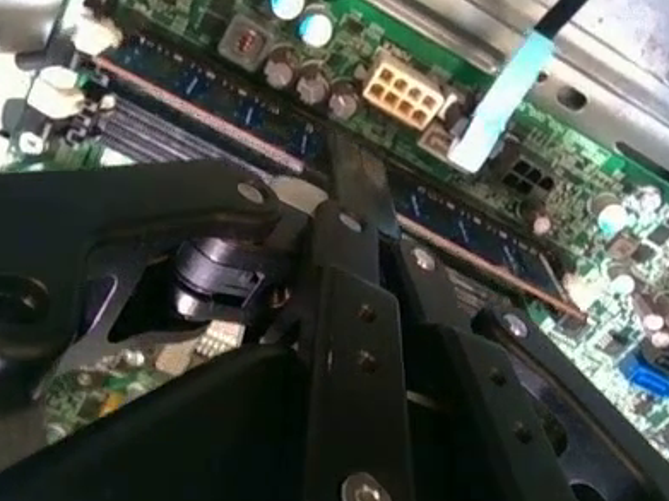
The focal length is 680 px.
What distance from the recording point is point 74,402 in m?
0.234

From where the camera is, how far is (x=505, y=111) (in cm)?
15.9

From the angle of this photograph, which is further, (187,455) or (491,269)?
(491,269)

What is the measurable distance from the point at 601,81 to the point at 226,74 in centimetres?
10.4

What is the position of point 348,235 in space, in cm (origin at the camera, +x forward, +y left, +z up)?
(11.7, -0.2, 0.3)

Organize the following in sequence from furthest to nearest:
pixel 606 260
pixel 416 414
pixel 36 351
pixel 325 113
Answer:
pixel 606 260 > pixel 325 113 > pixel 416 414 > pixel 36 351

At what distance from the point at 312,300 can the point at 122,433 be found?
0.034m

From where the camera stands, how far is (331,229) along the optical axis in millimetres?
116

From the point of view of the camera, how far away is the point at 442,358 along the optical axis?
0.317 ft

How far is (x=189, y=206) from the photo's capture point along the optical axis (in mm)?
100

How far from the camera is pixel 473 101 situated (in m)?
0.168

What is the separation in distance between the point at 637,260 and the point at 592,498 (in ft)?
0.393

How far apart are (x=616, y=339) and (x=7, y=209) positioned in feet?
0.623

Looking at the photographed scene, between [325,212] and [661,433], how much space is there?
178mm

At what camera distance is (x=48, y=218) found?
8.2 centimetres

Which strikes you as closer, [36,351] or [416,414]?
[36,351]

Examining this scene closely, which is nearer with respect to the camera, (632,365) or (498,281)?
(498,281)

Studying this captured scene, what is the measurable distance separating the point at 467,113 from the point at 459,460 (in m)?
0.104

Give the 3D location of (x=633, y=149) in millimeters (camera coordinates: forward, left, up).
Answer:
(193, -86, 29)

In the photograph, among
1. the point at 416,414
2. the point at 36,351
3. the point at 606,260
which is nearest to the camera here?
the point at 36,351

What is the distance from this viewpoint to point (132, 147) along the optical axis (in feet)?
0.587

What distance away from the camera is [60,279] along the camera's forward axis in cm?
7.5

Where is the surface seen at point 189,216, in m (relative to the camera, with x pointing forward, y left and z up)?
(0.098, 0.021, 0.005)
